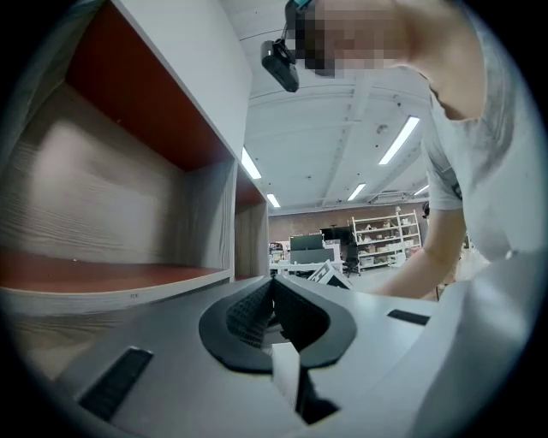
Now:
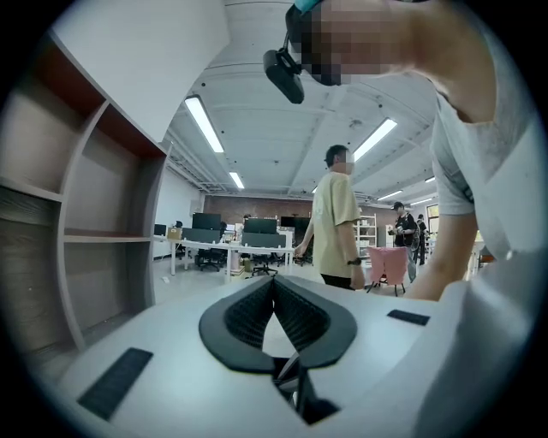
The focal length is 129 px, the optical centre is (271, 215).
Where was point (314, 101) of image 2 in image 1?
[338, 114]
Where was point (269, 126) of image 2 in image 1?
[299, 146]
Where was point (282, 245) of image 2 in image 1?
[331, 259]
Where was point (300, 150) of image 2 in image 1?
[330, 162]
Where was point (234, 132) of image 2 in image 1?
[267, 157]
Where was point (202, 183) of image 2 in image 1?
hidden
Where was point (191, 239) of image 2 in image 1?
hidden
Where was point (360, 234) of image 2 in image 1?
[402, 235]
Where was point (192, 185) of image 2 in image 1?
hidden
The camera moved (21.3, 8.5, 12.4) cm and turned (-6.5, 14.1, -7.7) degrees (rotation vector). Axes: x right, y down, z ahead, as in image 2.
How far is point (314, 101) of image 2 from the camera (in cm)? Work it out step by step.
Same point in image 1: (338, 114)
Lens distortion: too large to triangulate
Depth ≈ 143.7 cm
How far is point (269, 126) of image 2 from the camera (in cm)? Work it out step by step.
Same point in image 1: (299, 146)
Lens distortion: too large to triangulate
Depth ≈ 202.7 cm
